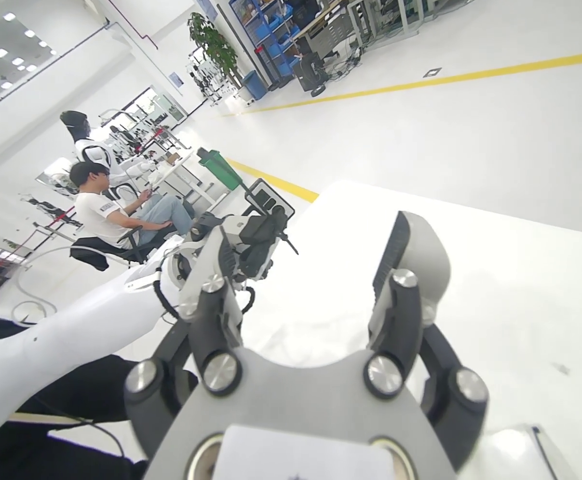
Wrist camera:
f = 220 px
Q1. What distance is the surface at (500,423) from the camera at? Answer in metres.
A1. 0.23 meters

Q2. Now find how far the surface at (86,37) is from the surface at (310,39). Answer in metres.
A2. 4.97 meters

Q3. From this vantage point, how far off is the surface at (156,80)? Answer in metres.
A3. 5.06 meters

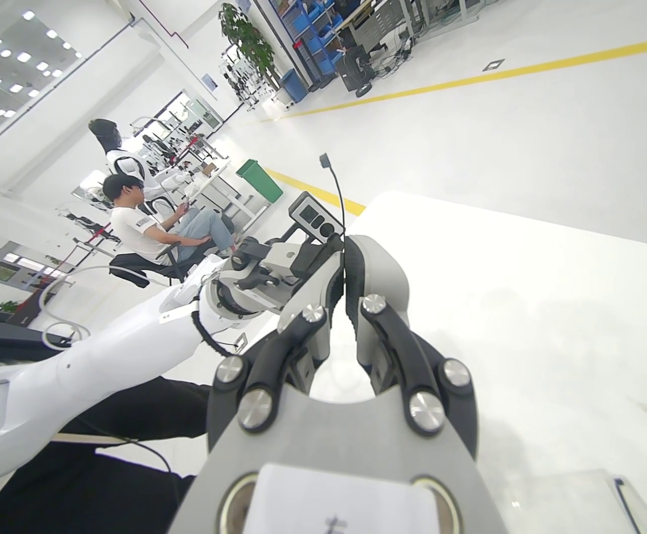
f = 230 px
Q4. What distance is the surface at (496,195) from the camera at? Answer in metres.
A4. 1.21 meters

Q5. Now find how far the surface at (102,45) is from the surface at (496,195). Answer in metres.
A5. 7.25 meters

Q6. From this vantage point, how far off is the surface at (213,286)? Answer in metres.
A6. 0.24 meters

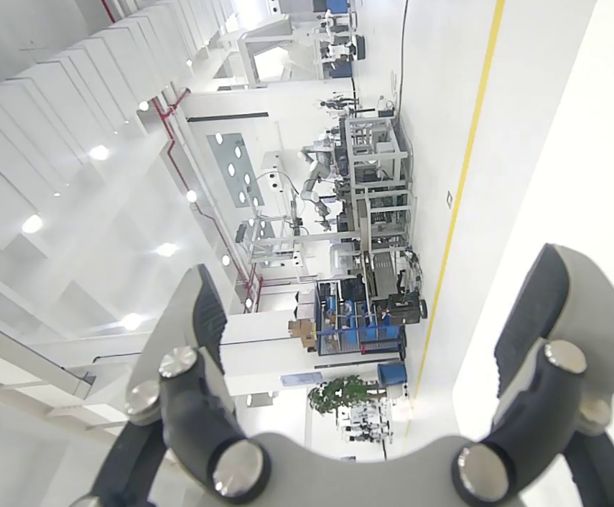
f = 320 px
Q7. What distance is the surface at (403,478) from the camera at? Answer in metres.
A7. 0.05 meters

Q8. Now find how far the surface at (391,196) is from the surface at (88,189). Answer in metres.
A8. 3.87 meters

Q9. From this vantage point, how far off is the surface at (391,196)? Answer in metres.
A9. 4.06 meters

